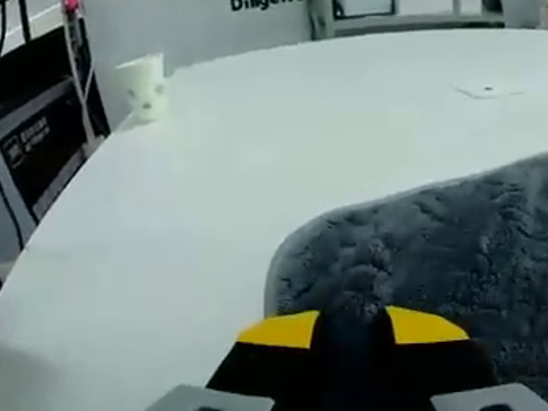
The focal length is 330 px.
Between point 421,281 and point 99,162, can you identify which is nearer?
point 421,281

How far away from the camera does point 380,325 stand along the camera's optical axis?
11.2 centimetres

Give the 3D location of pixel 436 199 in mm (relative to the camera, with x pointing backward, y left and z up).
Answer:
(-170, -90, 2)

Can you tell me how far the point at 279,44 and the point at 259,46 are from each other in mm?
157

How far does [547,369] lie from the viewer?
7.5cm

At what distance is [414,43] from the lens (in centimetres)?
62.6

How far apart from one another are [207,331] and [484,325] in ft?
0.372

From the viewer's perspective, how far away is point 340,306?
0.128 metres

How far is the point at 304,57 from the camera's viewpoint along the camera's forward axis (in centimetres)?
61.4

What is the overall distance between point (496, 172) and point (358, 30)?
223.1 cm

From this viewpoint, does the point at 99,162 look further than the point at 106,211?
Yes

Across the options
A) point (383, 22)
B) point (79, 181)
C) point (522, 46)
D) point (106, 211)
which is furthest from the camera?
point (383, 22)

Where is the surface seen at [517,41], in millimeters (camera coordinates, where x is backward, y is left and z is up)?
(-581, -581, 396)

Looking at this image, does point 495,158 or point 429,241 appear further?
point 495,158

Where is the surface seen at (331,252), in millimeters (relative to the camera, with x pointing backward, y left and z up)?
(-155, -26, -22)

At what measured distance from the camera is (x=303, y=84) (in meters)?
0.439

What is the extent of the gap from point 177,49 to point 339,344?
2.525 meters

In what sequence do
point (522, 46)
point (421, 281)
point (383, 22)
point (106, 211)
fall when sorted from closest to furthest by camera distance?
point (421, 281)
point (106, 211)
point (522, 46)
point (383, 22)

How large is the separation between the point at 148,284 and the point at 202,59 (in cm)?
244.3

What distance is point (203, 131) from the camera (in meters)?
0.350

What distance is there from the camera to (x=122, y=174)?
0.303 metres

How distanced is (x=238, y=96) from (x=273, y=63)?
0.212 metres

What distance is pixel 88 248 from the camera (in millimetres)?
211
